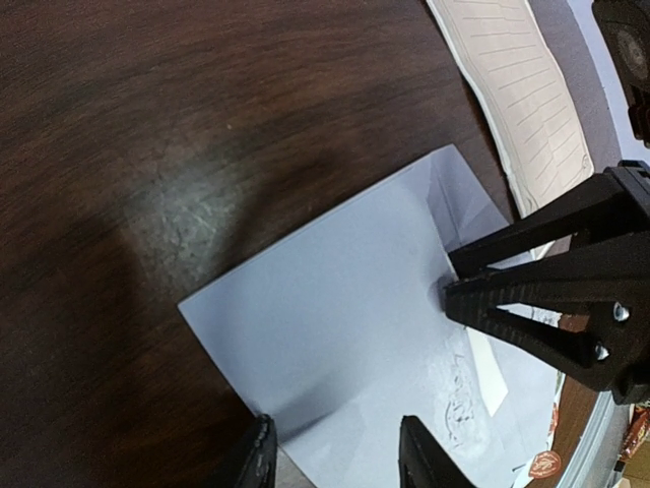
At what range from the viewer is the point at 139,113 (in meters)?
0.077

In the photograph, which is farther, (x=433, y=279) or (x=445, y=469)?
(x=433, y=279)

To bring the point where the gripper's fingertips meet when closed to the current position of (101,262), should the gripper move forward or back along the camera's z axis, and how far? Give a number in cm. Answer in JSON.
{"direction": "back", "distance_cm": 2.1}

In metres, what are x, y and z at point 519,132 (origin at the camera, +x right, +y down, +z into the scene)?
(0.115, -0.075, 0.181)

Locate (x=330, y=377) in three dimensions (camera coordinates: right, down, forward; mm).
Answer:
(-1, 40, 106)

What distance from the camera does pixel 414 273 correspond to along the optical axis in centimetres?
12.2

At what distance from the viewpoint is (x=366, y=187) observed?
0.117 meters

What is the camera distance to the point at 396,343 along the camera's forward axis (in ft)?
0.388

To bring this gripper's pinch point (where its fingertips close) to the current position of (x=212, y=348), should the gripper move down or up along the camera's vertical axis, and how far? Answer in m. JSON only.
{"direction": "up", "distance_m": 0.027}

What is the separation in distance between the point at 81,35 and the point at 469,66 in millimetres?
178

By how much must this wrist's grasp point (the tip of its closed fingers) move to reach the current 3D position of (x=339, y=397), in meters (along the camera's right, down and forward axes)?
(0.001, -0.006, 0.014)

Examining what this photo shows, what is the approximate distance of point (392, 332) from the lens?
11.7cm

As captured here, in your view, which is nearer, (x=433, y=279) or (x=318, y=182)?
(x=318, y=182)

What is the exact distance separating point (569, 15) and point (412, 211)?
0.512 m

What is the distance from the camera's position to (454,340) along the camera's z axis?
13.6 cm

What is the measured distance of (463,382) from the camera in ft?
0.458

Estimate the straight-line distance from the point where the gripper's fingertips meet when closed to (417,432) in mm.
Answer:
26

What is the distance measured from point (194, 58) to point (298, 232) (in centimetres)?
6.2

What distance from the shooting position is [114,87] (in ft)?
0.238

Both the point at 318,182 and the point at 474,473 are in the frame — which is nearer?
the point at 318,182

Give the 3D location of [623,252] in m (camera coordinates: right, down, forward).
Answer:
(0.089, -0.001, 0.079)

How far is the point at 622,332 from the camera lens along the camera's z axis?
0.087 meters

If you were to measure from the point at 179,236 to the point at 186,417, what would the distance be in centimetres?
5.0

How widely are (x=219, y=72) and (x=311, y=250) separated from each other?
6.2 cm

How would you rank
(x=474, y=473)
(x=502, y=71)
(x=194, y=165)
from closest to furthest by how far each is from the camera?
(x=194, y=165)
(x=474, y=473)
(x=502, y=71)

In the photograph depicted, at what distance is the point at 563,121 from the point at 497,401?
0.234 m

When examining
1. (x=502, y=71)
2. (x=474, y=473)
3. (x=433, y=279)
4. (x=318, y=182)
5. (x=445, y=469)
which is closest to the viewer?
(x=445, y=469)
